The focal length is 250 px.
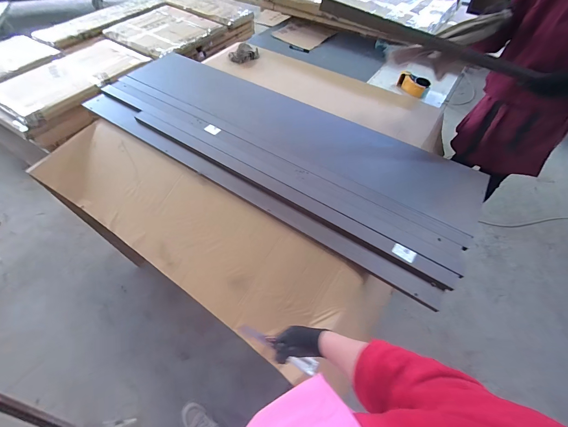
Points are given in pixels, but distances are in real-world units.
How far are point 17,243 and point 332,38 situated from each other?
7.557ft

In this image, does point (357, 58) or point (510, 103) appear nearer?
point (510, 103)

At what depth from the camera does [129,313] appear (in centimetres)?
131.4

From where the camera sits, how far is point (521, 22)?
0.894 m

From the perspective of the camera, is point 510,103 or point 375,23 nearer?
point 510,103

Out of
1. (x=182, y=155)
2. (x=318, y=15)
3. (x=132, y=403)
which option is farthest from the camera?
(x=318, y=15)

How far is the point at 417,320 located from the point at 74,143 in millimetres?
1881

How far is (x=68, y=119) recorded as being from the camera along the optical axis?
176.1cm

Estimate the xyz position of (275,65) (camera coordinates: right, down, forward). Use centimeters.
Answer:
(-4.9, -81.3, 136.9)

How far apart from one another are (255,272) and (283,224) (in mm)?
178

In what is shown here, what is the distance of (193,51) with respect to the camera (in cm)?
235.8

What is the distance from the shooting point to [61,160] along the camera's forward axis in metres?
1.022

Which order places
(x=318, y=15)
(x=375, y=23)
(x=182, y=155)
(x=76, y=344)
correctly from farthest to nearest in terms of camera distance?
(x=318, y=15)
(x=375, y=23)
(x=76, y=344)
(x=182, y=155)

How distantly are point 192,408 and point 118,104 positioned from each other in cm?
135.6

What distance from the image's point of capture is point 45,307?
4.277 ft

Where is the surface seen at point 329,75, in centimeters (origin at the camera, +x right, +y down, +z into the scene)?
(24.0, -73.5, 132.6)

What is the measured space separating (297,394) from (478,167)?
4.850 ft

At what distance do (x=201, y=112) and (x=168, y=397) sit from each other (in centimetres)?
128.8

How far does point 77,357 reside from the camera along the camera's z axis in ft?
3.937

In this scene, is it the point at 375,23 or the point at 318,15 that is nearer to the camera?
the point at 375,23

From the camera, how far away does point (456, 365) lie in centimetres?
134.4

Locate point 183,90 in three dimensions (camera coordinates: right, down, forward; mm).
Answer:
(-483, -592, 1195)

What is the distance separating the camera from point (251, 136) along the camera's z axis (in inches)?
39.17
